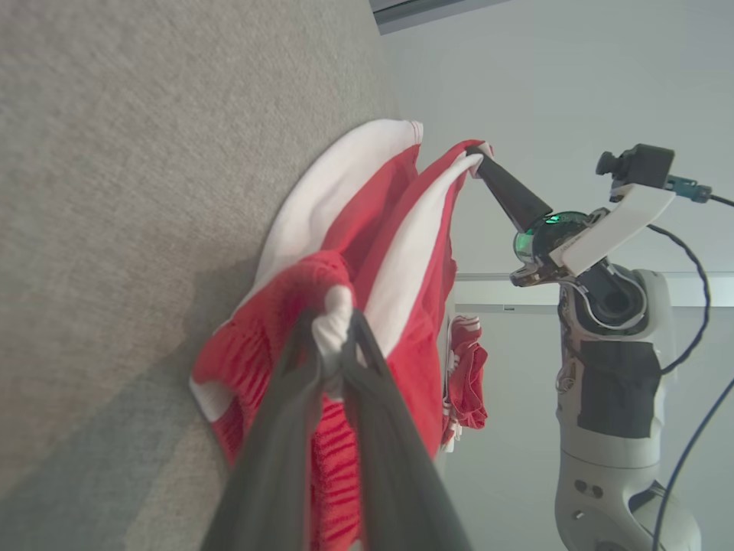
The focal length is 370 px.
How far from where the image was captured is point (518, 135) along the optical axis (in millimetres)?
795

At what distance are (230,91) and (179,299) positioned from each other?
8.2 centimetres

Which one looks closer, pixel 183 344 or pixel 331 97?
pixel 183 344

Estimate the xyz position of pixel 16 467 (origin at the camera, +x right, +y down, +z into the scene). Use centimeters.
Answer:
(-7.3, 4.0, 6.9)

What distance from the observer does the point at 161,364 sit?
104 millimetres

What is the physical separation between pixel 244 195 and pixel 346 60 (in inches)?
6.89

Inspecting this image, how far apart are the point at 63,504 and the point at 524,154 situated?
0.918m

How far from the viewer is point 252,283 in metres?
0.148

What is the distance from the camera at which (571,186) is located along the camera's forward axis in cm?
93.1

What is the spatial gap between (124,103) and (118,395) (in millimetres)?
77

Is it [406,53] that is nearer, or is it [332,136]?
[332,136]

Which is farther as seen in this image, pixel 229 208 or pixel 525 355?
pixel 525 355

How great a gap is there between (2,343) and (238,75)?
0.122m

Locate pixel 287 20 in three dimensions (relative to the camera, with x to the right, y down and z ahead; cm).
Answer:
(-4.0, -12.8, 19.0)

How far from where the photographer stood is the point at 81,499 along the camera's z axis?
8.2 centimetres

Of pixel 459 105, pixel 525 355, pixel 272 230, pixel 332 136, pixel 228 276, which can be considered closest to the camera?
pixel 228 276

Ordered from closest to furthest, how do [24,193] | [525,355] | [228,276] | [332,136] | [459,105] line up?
1. [24,193]
2. [228,276]
3. [332,136]
4. [459,105]
5. [525,355]

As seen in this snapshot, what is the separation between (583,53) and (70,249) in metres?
0.763

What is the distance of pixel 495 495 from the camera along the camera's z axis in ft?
3.369

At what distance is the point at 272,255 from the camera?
0.515ft

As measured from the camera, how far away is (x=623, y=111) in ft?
2.364

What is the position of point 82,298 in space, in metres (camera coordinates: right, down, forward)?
(-0.067, 0.005, 0.083)

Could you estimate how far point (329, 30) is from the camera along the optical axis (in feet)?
0.800
